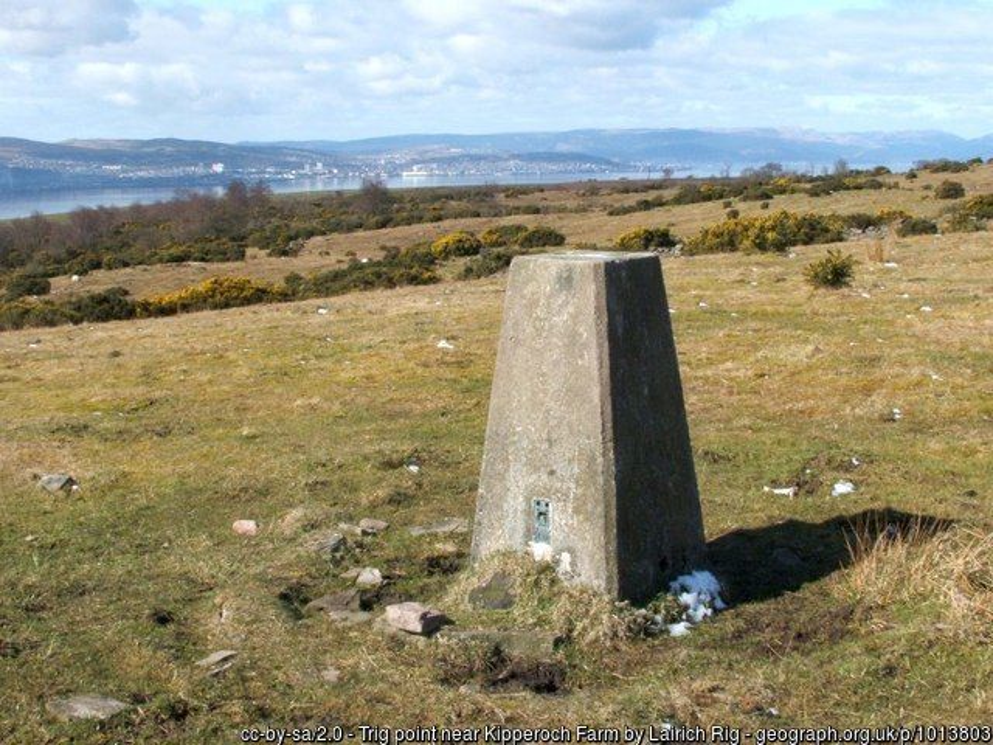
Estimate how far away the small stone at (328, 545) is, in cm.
949.2
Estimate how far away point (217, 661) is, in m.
6.902
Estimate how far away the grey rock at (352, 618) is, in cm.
778.3
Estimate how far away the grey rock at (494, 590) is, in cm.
779.7
